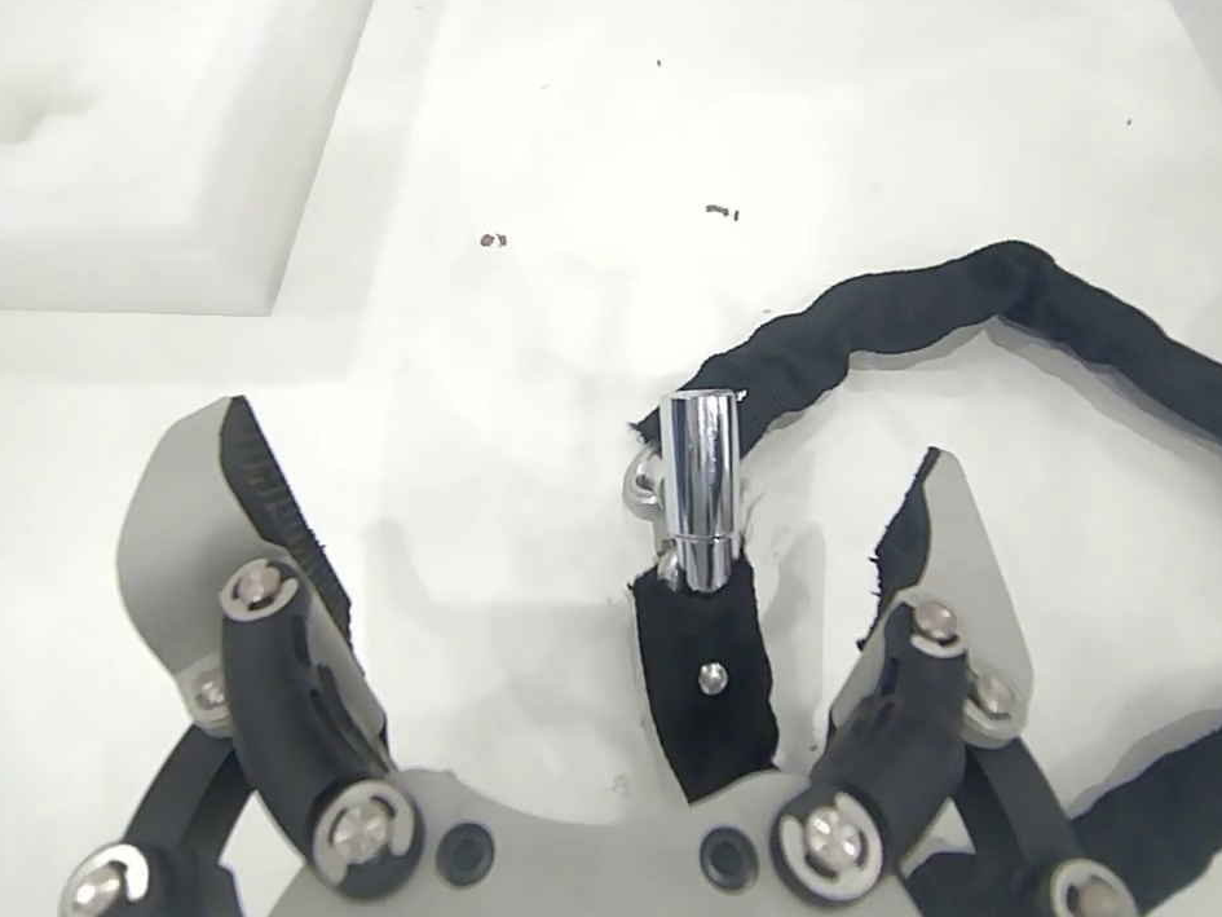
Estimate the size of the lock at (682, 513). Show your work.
Real span ≈ 4.5 cm
Edge pixels: (681, 391), (684, 587)
Apparent span = √((684 - 681)² + (587 - 391)²) = 196 px
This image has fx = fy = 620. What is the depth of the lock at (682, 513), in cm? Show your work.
Depth = focal length · real span / apparent span = 620 · 4.5 / 196 = 14.2 cm
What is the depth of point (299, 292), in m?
0.21
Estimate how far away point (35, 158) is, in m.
0.19
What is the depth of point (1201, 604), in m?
0.16
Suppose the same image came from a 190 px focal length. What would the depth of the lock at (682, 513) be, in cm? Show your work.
Depth = focal length · real span / apparent span = 190 · 4.5 / 196 = 4.4 cm
